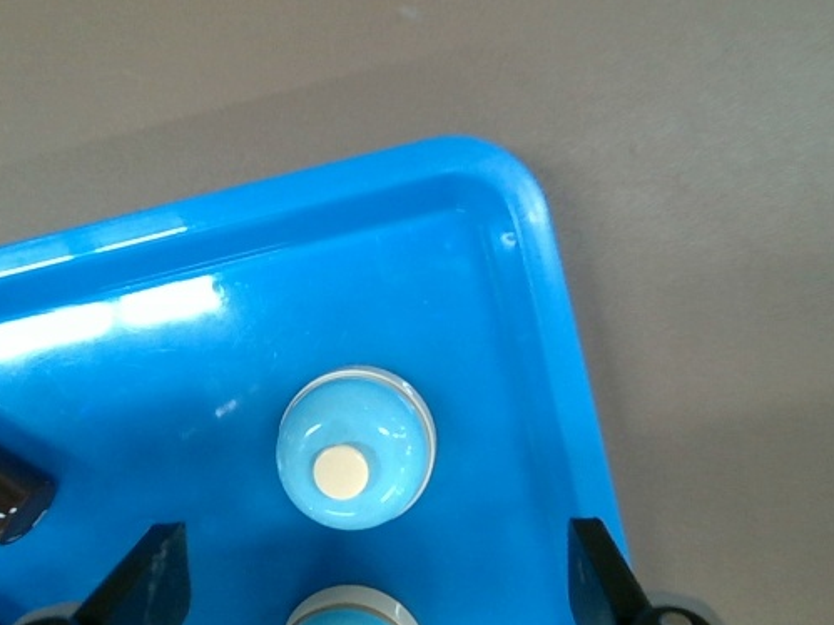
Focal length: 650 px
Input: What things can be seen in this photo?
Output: There is a blue tray, two light blue round objects, a dark brown object at the left edge, and black gripper fingers, with a brownish-grey surface around the tray.
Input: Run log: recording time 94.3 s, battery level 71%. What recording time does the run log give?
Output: The run log gives a recording time of 94.3 s.
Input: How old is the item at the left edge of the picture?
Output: I can't tell its age from the photo.
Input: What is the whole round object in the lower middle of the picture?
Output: A light blue dome with a cream knob
Input: Does the bell seen at [355, 447] appear on the left or right relative to the tool tip? Return JSON.
Output: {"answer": "left"}
